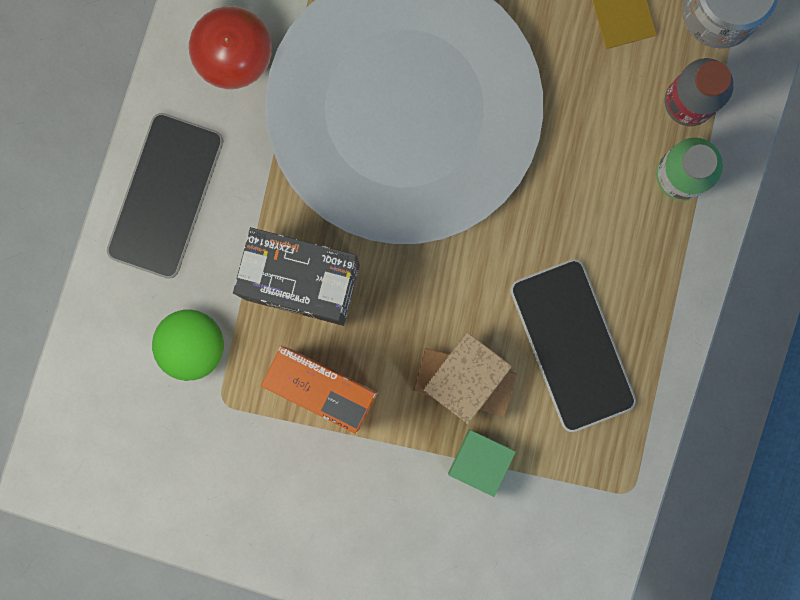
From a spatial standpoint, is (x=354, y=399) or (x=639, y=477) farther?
(x=639, y=477)

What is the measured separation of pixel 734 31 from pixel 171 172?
54.0 centimetres

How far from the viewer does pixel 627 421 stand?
1919 mm

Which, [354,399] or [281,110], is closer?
[354,399]

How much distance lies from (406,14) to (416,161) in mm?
140

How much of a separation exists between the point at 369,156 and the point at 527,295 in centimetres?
20.0

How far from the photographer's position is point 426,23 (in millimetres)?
1928

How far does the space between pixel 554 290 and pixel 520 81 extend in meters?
0.200

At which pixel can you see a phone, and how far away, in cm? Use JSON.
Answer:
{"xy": [573, 345], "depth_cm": 191.4}

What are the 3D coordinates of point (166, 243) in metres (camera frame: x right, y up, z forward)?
(-0.221, 0.053, 1.918)

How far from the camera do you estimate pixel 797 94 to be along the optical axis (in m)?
2.663

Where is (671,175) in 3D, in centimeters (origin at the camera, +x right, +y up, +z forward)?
(24.7, 11.3, 184.7)

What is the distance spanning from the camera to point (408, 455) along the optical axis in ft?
6.294

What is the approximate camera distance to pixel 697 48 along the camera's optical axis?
1.934 meters

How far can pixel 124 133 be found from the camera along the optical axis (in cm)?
193.1

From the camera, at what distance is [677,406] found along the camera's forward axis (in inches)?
75.60

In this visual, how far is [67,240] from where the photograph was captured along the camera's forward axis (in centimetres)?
265.5

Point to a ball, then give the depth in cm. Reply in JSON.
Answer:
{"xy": [187, 345], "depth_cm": 185.6}

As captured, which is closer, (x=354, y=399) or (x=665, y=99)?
(x=354, y=399)
